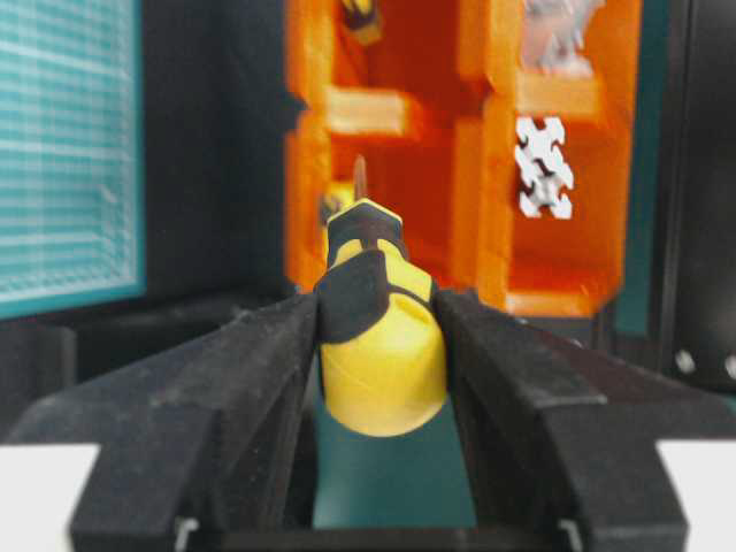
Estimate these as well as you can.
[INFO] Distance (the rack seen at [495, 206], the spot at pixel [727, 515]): 29.3cm
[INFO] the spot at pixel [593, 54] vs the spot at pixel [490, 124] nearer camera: The spot at pixel [490, 124]
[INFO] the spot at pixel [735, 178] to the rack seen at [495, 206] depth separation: 10.6cm
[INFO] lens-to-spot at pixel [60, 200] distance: 42.7cm
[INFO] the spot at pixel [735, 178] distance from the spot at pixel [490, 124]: 20.5cm
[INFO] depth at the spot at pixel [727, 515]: 7.8cm
